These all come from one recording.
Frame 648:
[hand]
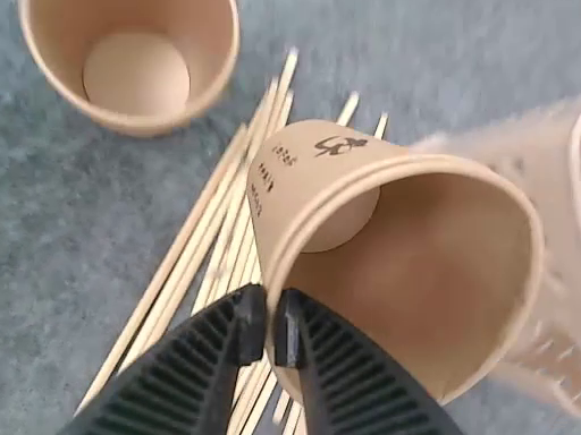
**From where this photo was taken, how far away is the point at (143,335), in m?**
approx. 0.275 m

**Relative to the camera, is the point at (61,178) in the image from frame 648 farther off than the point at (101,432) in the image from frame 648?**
yes

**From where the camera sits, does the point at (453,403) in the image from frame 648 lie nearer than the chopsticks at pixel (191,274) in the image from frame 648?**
no

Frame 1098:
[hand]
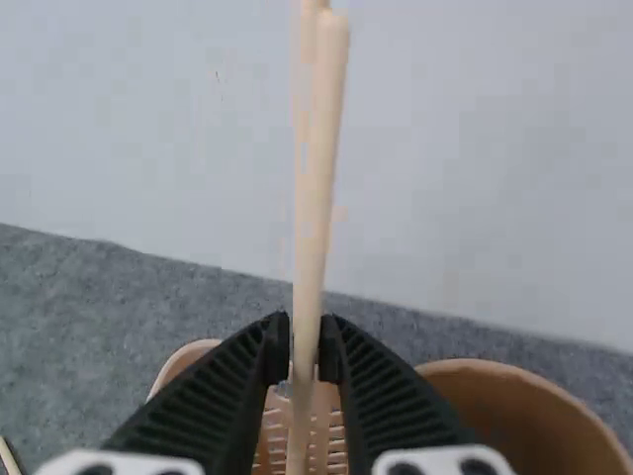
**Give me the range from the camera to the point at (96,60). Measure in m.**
approx. 0.269 m

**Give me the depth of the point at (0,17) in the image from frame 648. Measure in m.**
approx. 0.260 m

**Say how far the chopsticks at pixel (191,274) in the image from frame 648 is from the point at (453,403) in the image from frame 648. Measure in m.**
approx. 0.193 m

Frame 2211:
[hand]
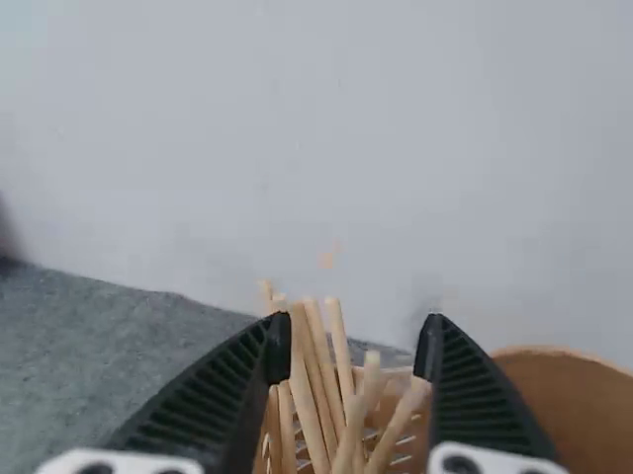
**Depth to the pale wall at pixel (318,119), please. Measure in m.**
approx. 0.311 m

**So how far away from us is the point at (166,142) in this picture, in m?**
approx. 0.359 m

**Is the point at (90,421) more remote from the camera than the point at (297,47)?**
yes

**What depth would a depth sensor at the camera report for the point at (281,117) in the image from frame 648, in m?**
approx. 0.297 m

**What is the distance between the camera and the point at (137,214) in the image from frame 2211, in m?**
approx. 0.416 m

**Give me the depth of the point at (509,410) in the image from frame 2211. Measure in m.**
approx. 0.085 m

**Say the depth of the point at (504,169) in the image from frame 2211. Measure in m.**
approx. 0.294 m

